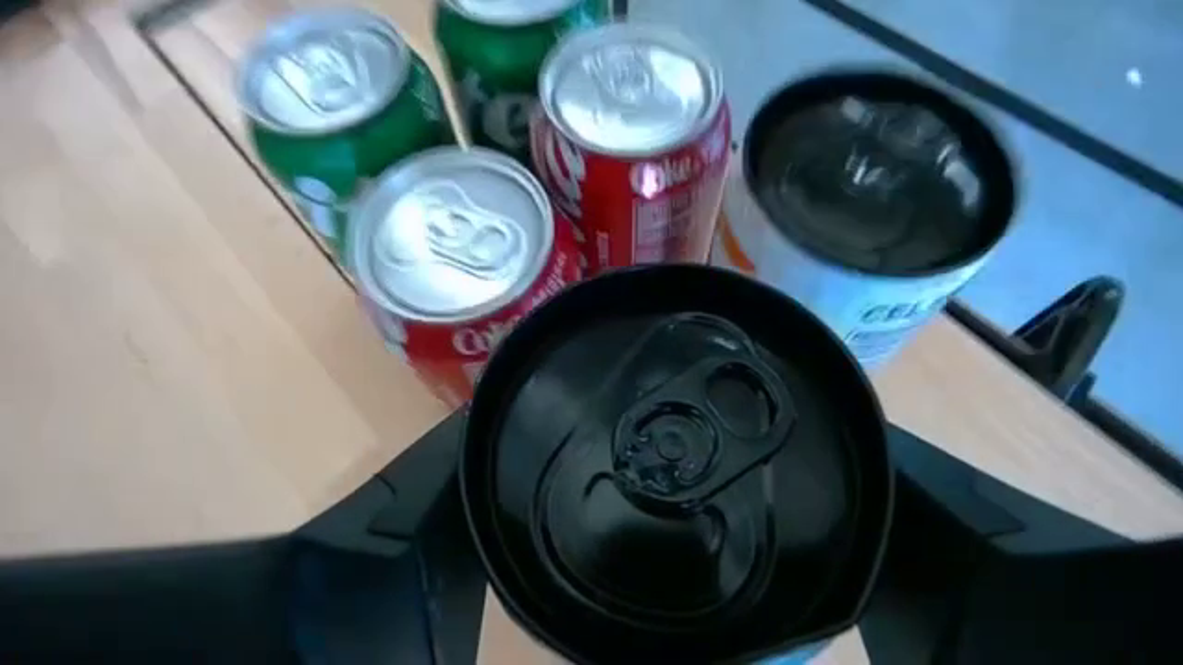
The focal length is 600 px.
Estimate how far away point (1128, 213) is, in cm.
133.0
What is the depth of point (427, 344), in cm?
15.5
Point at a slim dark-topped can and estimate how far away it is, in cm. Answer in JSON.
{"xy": [869, 200], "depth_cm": 11.9}
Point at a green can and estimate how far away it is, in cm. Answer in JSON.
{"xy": [339, 91], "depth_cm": 18.3}
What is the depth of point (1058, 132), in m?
1.42
